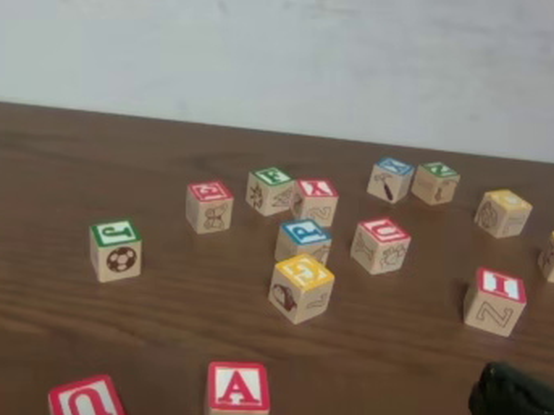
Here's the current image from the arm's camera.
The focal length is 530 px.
Before grasping the picture block at x=117, y=244, should you move the gripper right? Answer yes or no.
Answer: No.
Give the lateral move that would center the gripper on the cube at x=302, y=280. Answer in cm.
Answer: Right by 5.7 cm.
How far ahead of the fingertips is the cube at x=302, y=280, measured along the gripper's pointing direction? Answer in cm.
Answer: Roughly 21.6 cm.
Suppose you drive the end effector forward by 11 cm. Would you still come up short of the picture block at x=117, y=244? Answer yes or no.
Answer: Yes.
